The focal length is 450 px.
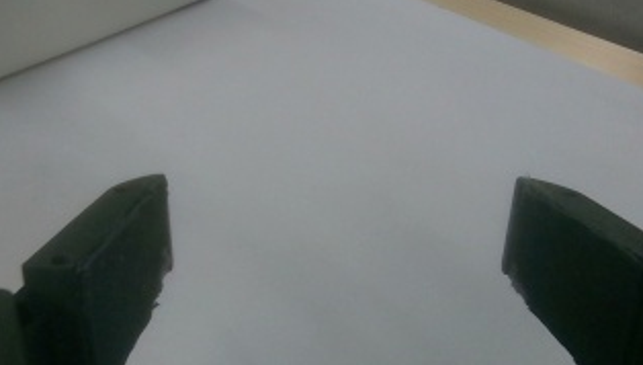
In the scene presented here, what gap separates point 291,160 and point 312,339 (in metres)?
0.11

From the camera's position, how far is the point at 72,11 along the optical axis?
0.31m

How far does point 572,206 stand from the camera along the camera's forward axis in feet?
0.28

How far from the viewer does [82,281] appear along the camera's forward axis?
63mm

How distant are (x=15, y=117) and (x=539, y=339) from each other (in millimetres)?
323

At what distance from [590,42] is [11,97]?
466 mm

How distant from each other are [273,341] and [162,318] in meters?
0.05

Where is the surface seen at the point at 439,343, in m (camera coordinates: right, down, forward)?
(0.050, 0.069, 0.195)

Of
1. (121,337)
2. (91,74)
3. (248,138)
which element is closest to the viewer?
(121,337)

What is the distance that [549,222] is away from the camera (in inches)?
3.42

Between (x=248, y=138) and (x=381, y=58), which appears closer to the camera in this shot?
(x=248, y=138)

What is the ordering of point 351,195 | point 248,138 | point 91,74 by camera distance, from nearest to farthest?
1. point 351,195
2. point 248,138
3. point 91,74

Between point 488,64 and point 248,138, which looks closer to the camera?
point 248,138

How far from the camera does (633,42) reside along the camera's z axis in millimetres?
1691

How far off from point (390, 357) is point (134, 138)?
0.639 ft

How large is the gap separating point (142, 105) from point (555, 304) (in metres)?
0.27

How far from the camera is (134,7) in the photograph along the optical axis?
0.34 metres

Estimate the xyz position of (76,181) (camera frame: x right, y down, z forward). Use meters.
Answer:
(-0.140, -0.001, 0.246)

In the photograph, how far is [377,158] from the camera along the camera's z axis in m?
0.27

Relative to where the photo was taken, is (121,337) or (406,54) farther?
(406,54)

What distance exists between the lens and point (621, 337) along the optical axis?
72mm

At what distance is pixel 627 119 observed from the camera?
0.29 meters

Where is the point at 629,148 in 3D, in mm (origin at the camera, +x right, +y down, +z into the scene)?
(186, -21, 277)
